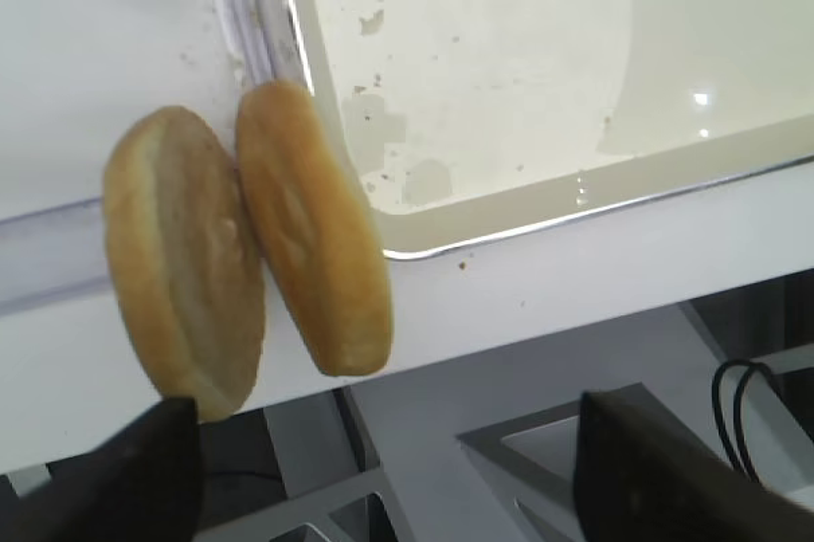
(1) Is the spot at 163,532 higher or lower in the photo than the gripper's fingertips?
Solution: In the photo, the spot at 163,532 appears lower than the gripper's fingertips.
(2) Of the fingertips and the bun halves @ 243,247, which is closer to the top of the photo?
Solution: The bun halves @ 243,247 is nearer the top of the photo than the fingertips.
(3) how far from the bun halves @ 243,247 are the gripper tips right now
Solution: The fingertips are 114 mm from the bun halves @ 243,247.
